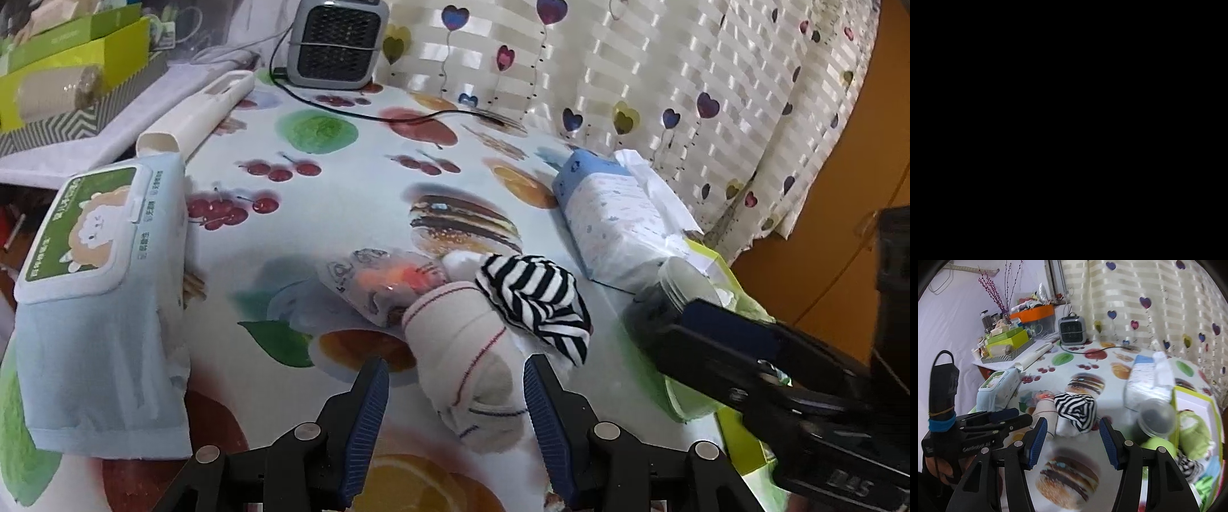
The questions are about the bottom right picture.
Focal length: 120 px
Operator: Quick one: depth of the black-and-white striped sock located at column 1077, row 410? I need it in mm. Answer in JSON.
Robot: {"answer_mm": 200}
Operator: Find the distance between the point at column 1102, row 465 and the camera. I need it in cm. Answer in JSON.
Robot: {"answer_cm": 15.7}
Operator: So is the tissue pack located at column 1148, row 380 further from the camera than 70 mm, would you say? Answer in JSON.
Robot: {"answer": true}
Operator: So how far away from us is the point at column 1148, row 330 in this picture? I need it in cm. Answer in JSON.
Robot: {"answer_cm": 46.1}
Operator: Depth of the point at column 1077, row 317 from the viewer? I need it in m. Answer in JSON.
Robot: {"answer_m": 0.432}
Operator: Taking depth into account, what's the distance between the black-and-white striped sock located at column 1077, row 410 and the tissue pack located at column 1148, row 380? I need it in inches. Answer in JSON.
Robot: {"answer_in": 5.5}
